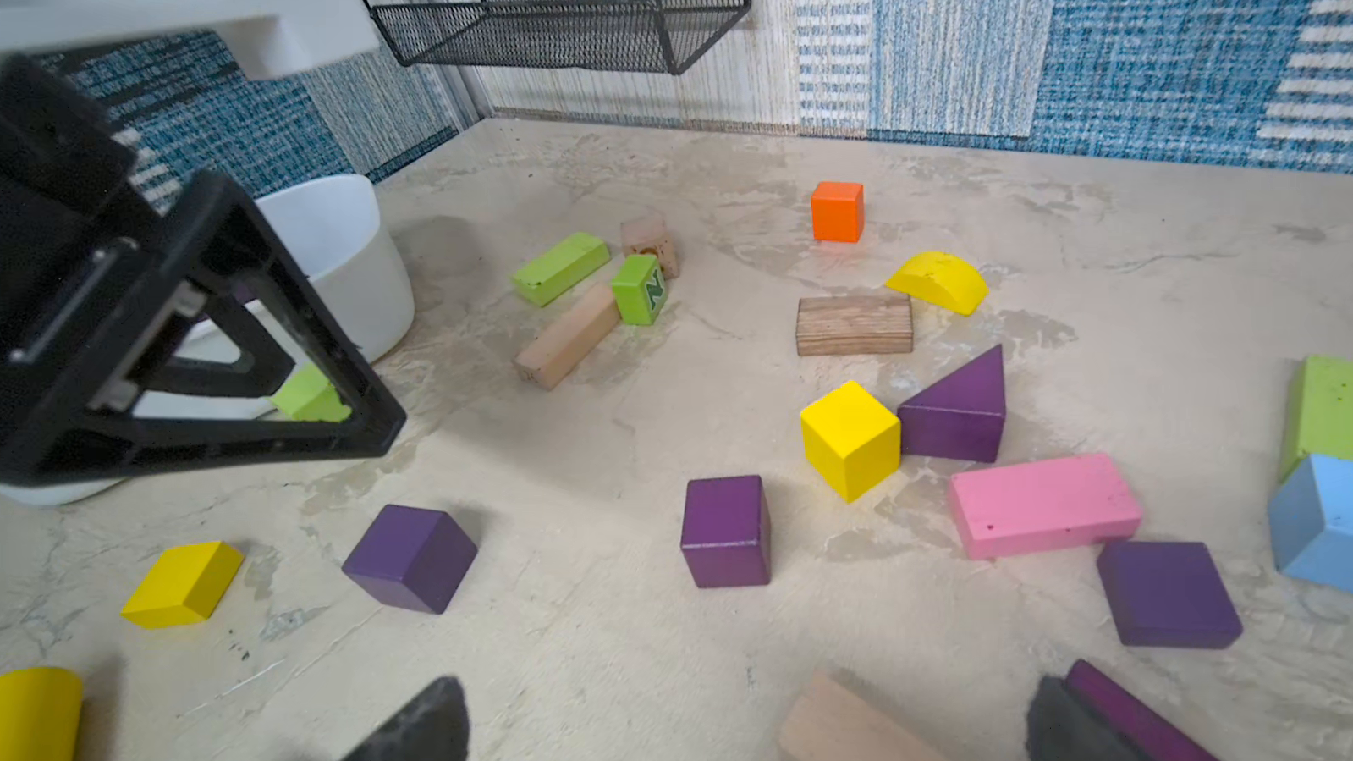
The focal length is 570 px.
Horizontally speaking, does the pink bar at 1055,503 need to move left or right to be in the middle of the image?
left

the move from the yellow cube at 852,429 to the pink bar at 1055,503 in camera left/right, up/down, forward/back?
right 7.3 cm, down 2.5 cm, back 1.8 cm

